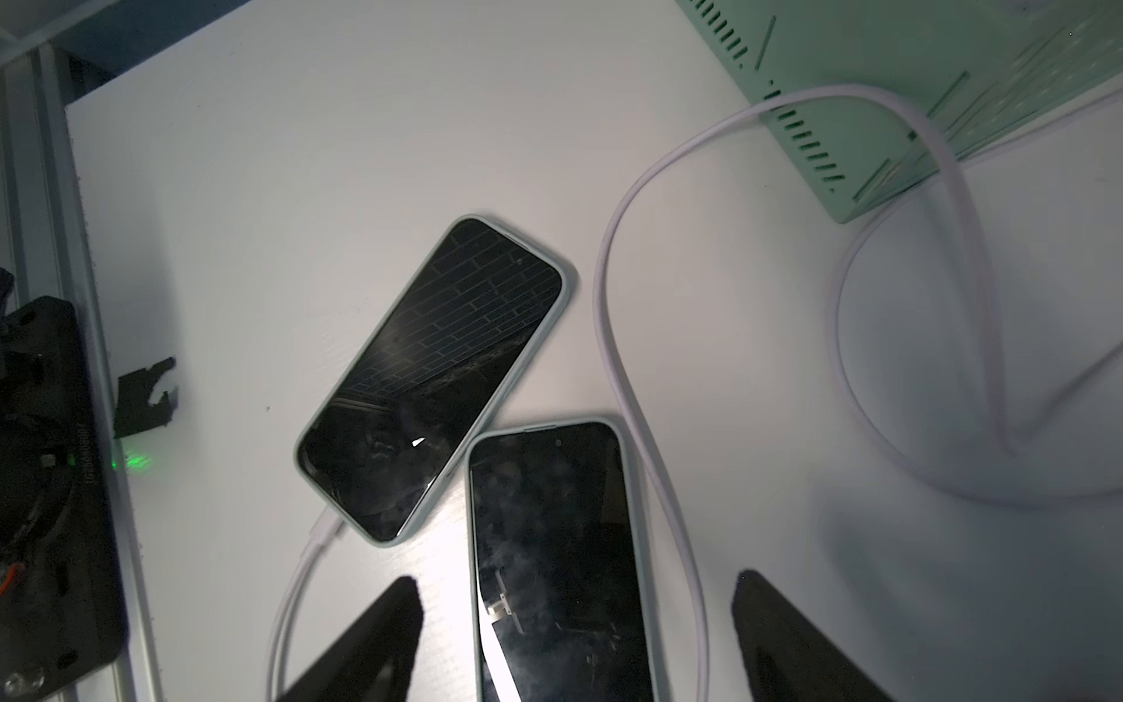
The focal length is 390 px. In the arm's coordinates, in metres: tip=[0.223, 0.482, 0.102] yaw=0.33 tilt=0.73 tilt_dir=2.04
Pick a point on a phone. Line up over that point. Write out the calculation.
Phone: pixel (434, 371)
Where the gripper would land: (589, 538)
Error right in the image ≈ -0.076 m
Error up in the image ≈ 0.069 m
Image right, in the arm's axes = (cos(yaw), sin(yaw)) = (cos(0.33), sin(0.33)) = (0.946, 0.324)
Image up, in the arm's axes = (-sin(yaw), cos(yaw)) = (-0.324, 0.946)
Move = error right * image right + error up * image up = -0.076 * (0.946, 0.324) + 0.069 * (-0.324, 0.946) = (-0.094, 0.041) m
Target = tip + move = (0.223, 0.482) + (-0.094, 0.041) = (0.129, 0.523) m
Distance to move = sqrt((-0.094)^2 + 0.041^2) = 0.103 m
Lined up already (within 0.02 m)? 0.103 >= 0.02, so no
